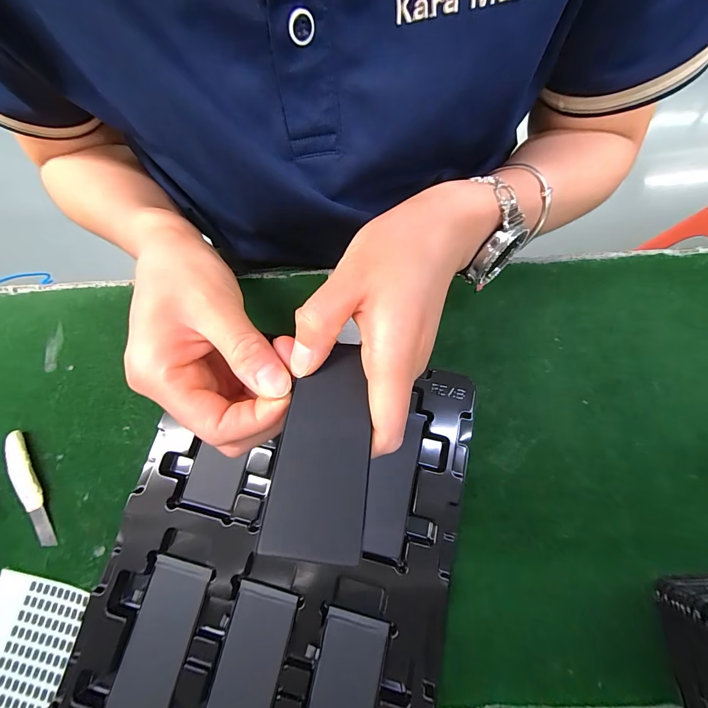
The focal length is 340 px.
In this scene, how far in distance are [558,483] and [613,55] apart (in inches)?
10.43

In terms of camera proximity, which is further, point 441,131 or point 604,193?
point 604,193

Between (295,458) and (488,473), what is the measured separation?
15.8 centimetres

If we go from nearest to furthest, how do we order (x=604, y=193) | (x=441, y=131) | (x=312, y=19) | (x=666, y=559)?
(x=312, y=19)
(x=441, y=131)
(x=666, y=559)
(x=604, y=193)

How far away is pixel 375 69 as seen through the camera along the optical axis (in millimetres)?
164

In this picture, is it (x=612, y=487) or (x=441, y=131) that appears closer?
(x=441, y=131)

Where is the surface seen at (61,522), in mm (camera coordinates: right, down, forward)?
(-203, 117, 234)

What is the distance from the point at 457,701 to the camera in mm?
199

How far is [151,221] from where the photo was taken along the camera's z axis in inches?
7.40

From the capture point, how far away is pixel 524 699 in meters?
0.20

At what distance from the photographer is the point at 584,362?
0.26 meters

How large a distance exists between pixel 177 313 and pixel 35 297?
9.31 inches

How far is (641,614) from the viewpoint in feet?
0.68

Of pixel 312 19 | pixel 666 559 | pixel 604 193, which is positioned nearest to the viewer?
pixel 312 19

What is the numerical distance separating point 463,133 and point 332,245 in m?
0.11

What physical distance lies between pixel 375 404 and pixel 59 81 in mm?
253

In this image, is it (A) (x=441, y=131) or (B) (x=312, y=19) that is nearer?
(B) (x=312, y=19)

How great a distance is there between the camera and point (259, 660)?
0.20 m

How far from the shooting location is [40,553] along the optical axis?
0.23 metres

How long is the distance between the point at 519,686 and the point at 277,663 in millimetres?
145

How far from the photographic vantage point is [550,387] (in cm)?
25.2

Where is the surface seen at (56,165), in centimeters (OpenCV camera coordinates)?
(-24.6, -15.5, 27.9)

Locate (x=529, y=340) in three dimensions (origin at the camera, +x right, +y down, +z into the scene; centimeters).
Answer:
(13.7, -1.1, 26.3)
